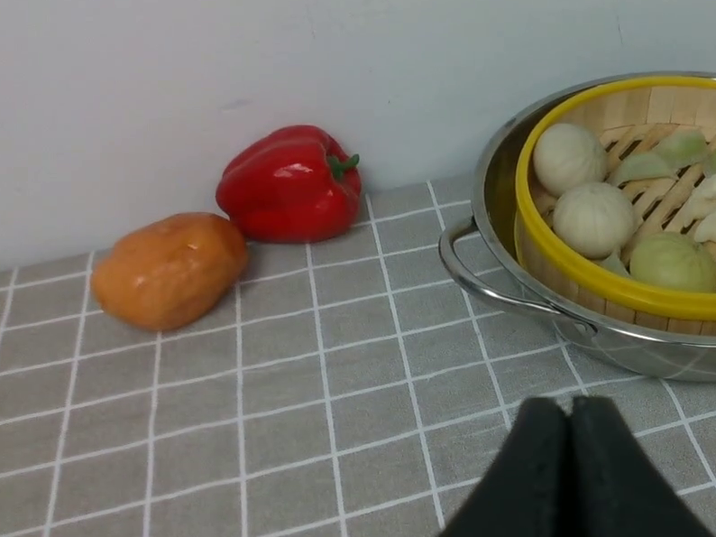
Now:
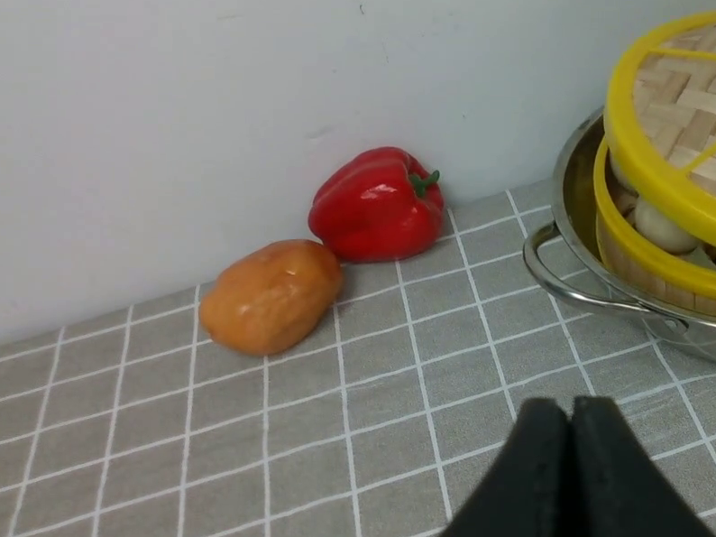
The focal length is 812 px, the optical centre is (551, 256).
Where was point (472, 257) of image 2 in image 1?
[386, 246]
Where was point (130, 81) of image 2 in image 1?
[34, 31]
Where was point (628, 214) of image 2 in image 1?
[547, 215]
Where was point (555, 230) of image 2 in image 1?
[472, 226]
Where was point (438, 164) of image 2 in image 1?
[358, 148]
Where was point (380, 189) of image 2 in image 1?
[295, 168]
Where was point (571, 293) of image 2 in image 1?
[484, 290]
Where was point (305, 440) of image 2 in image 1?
[194, 422]
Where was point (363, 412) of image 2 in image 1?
[259, 397]
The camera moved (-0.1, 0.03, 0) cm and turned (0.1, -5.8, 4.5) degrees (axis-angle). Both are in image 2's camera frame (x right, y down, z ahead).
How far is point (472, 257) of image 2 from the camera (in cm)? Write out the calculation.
Match in image 1: (386, 246)
Lens distortion: small
With the camera's turn undone = (386, 246) rotated by (-0.1, 5.8, -4.5) degrees = (470, 257)
Disparity in x = 470 − 472 = -2 px, too small to triangulate
Depth by eye ≈ 57.3 cm
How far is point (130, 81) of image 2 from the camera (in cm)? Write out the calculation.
Match in image 1: (34, 31)
Lens distortion: small
With the camera's turn undone = (34, 31) rotated by (-0.1, 5.8, -4.5) degrees = (128, 81)
Disparity in x = 128 − 130 = -2 px, too small to triangulate
Depth by eye ≈ 50.0 cm
